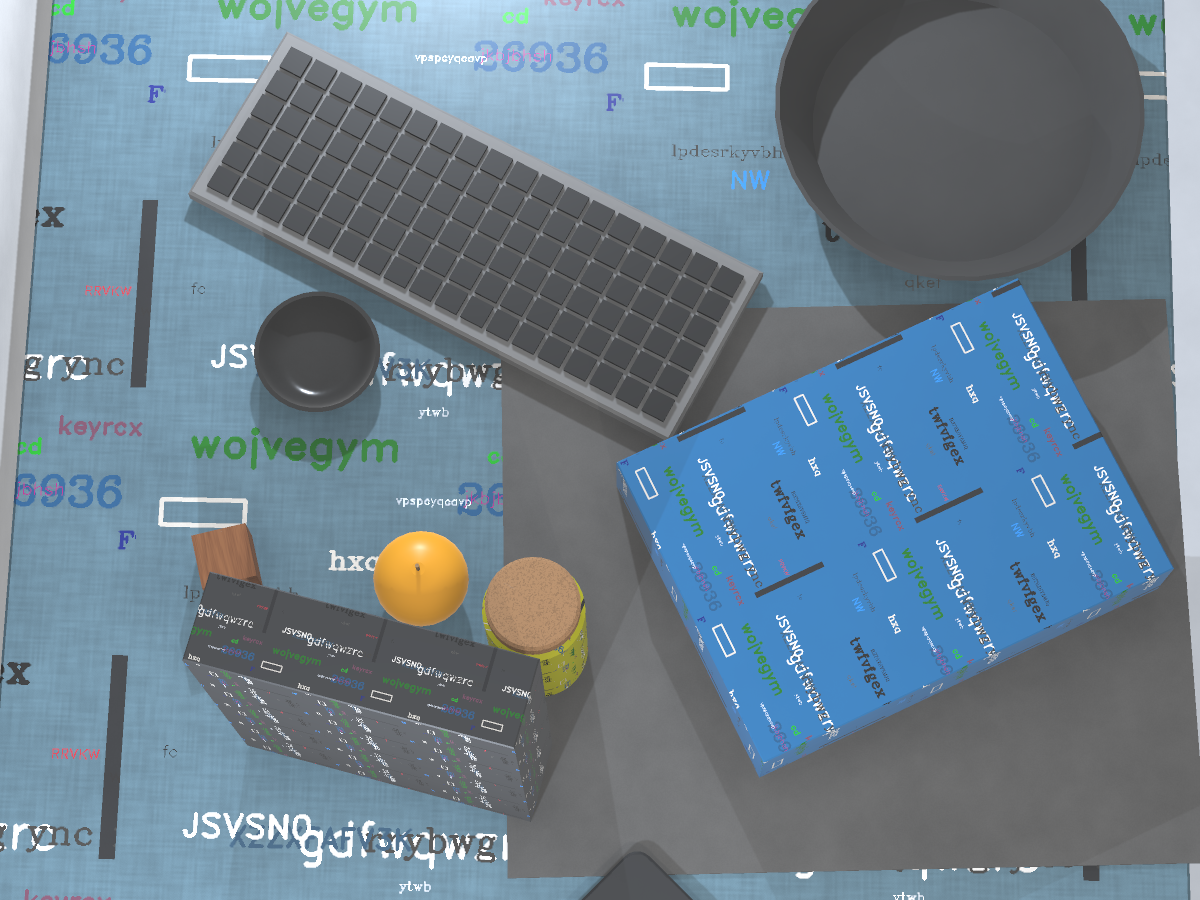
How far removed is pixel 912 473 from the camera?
182.1cm

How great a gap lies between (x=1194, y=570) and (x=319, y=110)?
1090 millimetres

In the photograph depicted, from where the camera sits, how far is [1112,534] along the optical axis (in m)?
1.810

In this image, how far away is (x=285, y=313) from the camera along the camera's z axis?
1901 millimetres

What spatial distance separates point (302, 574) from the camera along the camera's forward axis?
1.871 metres

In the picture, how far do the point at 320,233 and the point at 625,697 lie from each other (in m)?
0.363

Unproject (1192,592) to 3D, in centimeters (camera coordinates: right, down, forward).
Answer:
(53.9, 13.0, 266.8)

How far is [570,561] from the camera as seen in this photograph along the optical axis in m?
1.870

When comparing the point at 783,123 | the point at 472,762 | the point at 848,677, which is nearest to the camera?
the point at 472,762

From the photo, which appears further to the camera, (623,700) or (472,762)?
(623,700)

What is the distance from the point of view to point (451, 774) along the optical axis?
171.5cm

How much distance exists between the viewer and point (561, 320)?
189.4 centimetres

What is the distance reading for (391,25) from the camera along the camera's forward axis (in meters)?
1.968

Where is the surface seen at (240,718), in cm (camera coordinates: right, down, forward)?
(-21.2, 15.8, 172.8)

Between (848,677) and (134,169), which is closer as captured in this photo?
(848,677)

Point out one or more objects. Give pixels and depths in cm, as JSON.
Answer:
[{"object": "jar", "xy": [539, 618], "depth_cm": 171.4}, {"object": "cube", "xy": [227, 554], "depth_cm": 183.9}]

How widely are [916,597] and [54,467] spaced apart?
1.835 ft

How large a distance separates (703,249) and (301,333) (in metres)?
0.267
